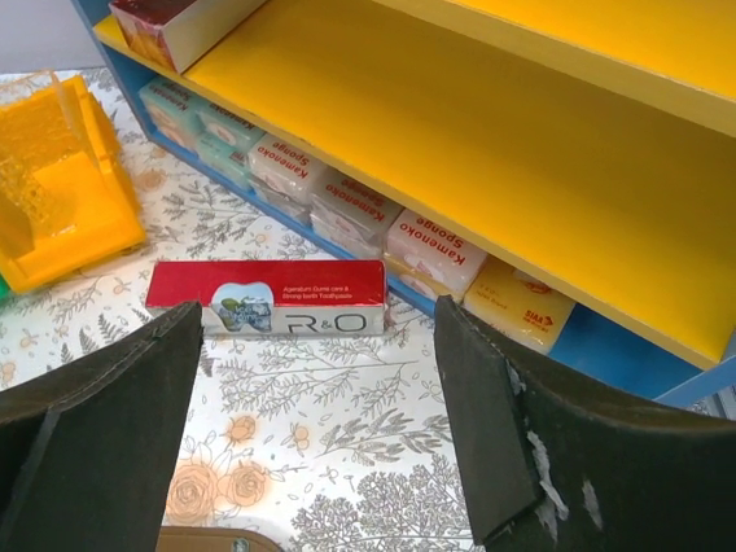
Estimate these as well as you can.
[request] What size is the red-and-white box near [250, 298] along its longest edge (centimeters)?
[reply] Probably 18.3 centimeters.
[request] Measure the width of the red-and-white box near [250, 298] from the image. Use centimeters.
[reply] 5.9 centimeters
